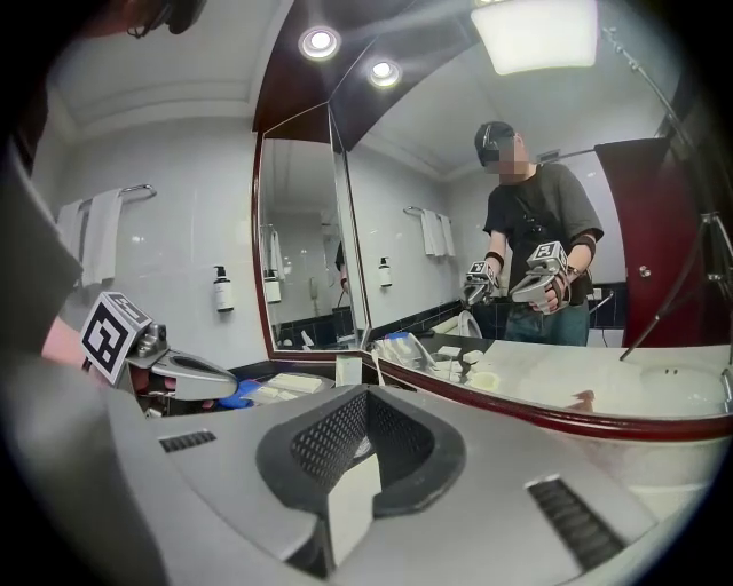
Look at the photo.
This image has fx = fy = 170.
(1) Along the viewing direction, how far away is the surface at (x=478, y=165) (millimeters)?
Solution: 1225
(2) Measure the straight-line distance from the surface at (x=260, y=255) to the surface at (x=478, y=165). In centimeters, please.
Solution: 191.8
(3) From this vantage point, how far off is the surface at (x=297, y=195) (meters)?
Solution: 0.765
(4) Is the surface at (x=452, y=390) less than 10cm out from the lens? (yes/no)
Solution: no
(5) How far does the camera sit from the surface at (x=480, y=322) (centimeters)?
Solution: 148.1
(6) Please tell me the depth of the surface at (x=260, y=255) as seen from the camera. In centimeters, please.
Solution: 60.4
